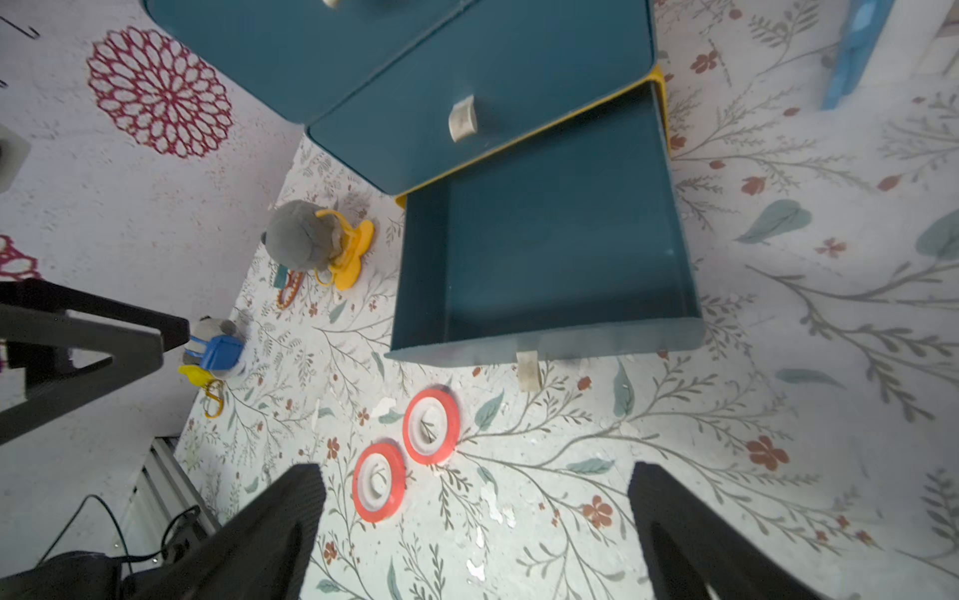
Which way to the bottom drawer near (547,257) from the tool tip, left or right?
right
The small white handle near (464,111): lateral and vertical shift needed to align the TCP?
left: 0.7cm, up: 8.9cm
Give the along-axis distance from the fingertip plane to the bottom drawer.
~18.1cm
